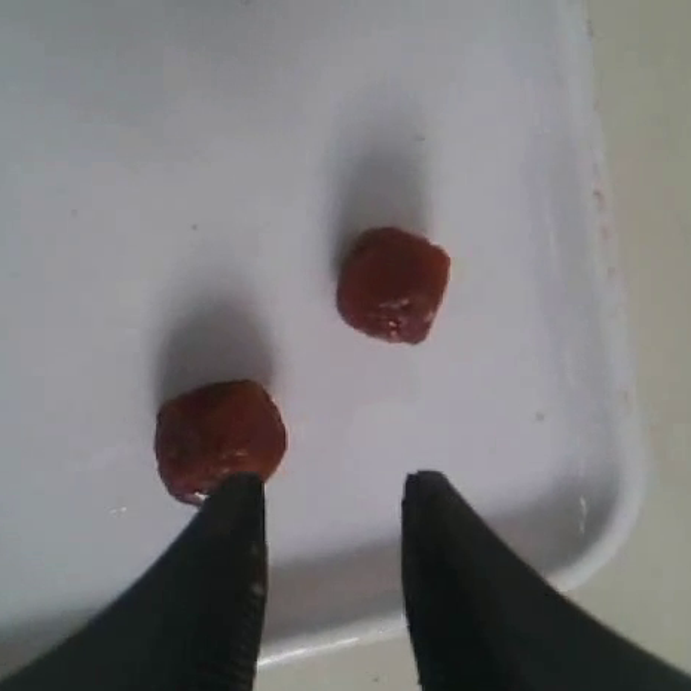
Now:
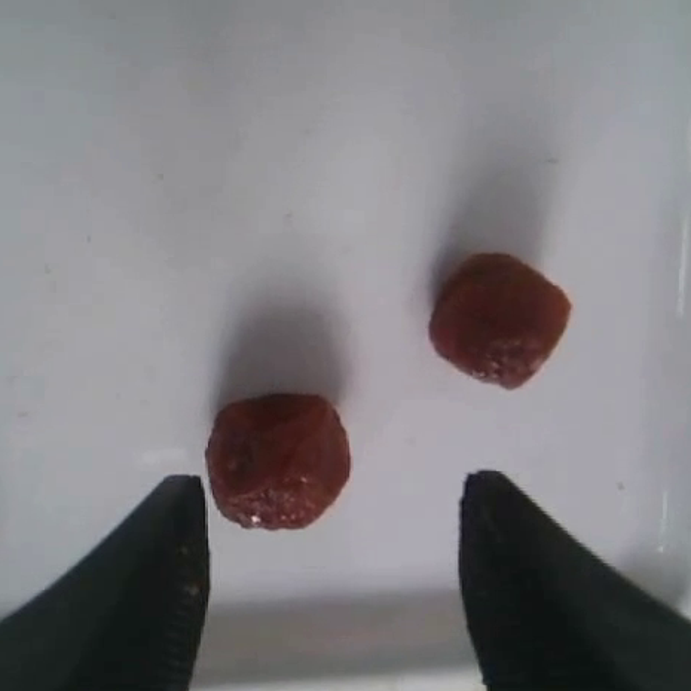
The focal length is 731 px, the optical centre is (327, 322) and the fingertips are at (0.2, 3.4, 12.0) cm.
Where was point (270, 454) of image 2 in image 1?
[205, 438]
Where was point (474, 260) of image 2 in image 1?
[365, 236]
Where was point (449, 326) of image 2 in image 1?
[352, 296]
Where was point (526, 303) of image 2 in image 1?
[411, 265]
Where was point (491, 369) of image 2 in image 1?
[389, 328]
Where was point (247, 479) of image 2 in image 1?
[187, 462]
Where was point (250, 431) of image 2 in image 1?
[185, 421]
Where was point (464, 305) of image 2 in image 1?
[361, 276]
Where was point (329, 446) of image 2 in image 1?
[262, 422]
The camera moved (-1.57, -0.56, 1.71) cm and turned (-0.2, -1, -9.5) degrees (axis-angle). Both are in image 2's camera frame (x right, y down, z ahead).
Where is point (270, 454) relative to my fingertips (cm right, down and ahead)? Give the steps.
In image 1: (205, 438)
Lens distortion: small
Without the rotation = (205, 438) rotated by (0.2, 1, 9.5) degrees = (201, 414)
Shift in x = 201 - 270 = -69 px
Pixels from centre = 201 - 327 = -126 px
Depth = (focal length * move right - pixels from centre * move ahead) / shift = (731 * (-1.57) - (-126) * 1.71) / (-69) = (-1147.67 - (-215.46)) / (-69) = -932.21 / (-69) = 13.5 cm
Right of the camera = (x - centre x) * depth / focal length = (270 - 327) * 13.5 / 731 = -1.1 cm
Down from the camera = (y - centre y) * depth / focal length = (454 - 322) * 13.5 / 731 = 2.4 cm
Offset = (right, down, depth) - fingertips = (-1.1, 2.4, 13.5) - (0.2, 3.4, 12.0) = (-1.3, -1.0, 1.5) cm
If I closed now, would that point be between the fingertips? no
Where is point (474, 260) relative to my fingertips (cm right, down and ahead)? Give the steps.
In image 1: (365, 236)
Lens distortion: small
Without the rotation = (365, 236) rotated by (0.2, 1, 9.5) degrees = (392, 242)
Shift in x = 392 - 474 = -82 px
Pixels from centre = 392 - 327 = 65 px
Depth = (focal length * move right - pixels from centre * move ahead) / shift = (731 * (-1.57) - 65 * 1.71) / (-82) = (-1147.67 - 111.15) / (-82) = -1258.82 / (-82) = 15.4 cm
Right of the camera = (x - centre x) * depth / focal length = (474 - 327) * 15.4 / 731 = 3.1 cm
Down from the camera = (y - centre y) * depth / focal length = (260 - 322) * 15.4 / 731 = -1.3 cm
Offset = (right, down, depth) - fingertips = (3.1, -1.3, 15.4) - (0.2, 3.4, 12.0) = (2.9, -4.7, 3.4) cm
If I closed now, would that point be between the fingertips? no
